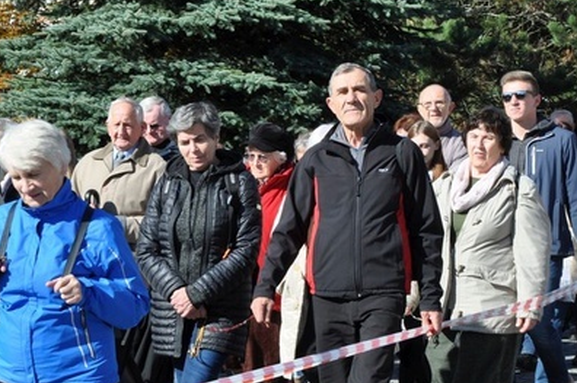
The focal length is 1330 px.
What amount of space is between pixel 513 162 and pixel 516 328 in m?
2.30

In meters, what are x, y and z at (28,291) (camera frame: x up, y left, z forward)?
(-0.35, 0.91, 4.66)

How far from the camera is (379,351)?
5.94m

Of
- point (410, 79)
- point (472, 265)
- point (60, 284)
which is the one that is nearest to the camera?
point (60, 284)

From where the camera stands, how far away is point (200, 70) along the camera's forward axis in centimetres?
1471

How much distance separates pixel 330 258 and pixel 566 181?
3215mm

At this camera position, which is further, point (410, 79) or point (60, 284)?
point (410, 79)

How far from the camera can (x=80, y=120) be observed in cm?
1520

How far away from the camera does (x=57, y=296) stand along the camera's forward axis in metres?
4.64

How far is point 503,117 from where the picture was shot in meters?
7.27

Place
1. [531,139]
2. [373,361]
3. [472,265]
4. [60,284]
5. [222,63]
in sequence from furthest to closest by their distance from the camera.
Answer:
[222,63]
[531,139]
[472,265]
[373,361]
[60,284]

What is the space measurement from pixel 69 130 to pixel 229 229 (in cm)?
883

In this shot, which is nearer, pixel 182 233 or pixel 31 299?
pixel 31 299

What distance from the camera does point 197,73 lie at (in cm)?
1472

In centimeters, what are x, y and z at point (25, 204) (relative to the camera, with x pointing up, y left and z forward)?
(-5, 95, 478)

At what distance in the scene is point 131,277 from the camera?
15.6 feet

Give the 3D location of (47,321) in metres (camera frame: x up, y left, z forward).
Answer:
(-0.45, 0.84, 4.63)

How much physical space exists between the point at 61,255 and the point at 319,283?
1.76m

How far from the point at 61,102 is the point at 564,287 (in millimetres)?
8196

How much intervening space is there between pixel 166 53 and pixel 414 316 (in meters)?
7.30

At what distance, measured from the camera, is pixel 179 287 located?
6557mm

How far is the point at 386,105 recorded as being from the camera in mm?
15709

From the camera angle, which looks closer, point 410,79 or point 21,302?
point 21,302
